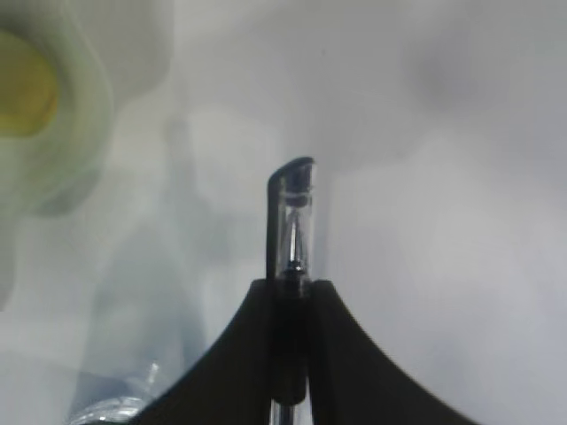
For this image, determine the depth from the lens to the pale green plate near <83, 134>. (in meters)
It's 0.18 meters away.
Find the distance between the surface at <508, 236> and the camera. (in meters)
Looks like 0.19 meters.
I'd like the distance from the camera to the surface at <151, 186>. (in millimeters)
That's 187 millimeters.
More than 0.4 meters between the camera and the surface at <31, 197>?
No
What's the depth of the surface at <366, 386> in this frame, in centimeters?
7 centimeters.
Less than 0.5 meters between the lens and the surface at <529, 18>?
Yes
